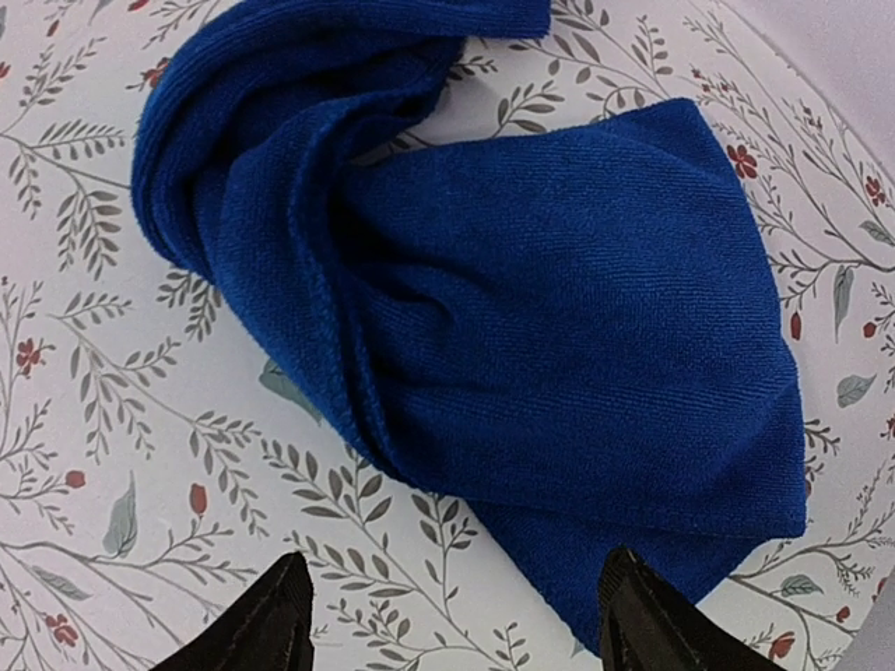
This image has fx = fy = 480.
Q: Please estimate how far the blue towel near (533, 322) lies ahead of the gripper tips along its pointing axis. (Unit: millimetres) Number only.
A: 48
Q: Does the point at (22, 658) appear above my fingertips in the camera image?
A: Nope
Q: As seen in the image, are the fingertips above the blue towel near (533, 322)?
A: Nope
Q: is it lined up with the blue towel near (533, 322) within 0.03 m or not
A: Nope
